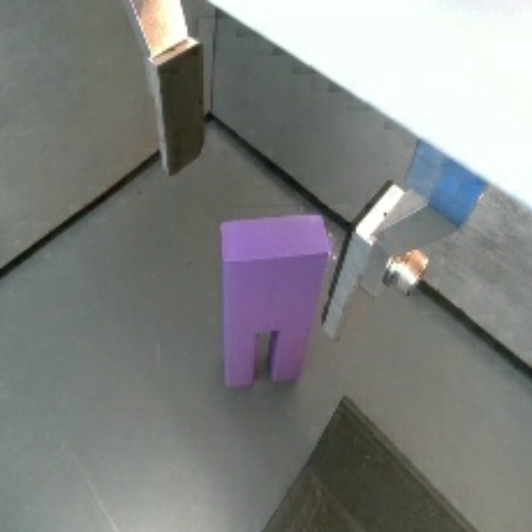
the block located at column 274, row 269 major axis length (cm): 10
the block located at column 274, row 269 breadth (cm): 5
